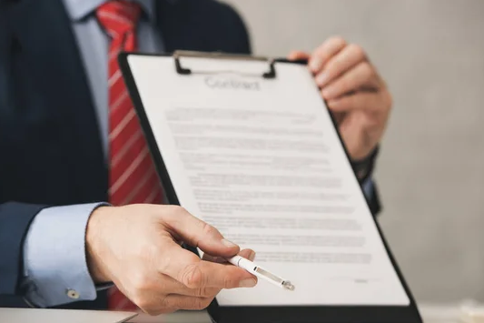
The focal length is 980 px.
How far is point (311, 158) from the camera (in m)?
1.000
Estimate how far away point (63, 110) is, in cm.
122.2
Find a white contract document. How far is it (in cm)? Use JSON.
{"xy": [269, 177], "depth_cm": 97.1}
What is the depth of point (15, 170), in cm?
120.8
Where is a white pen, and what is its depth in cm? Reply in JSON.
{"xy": [261, 272], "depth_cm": 78.2}
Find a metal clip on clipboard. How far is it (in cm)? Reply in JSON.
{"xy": [222, 56], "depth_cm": 104.8}
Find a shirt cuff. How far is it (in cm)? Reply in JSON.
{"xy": [58, 257], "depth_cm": 91.1}
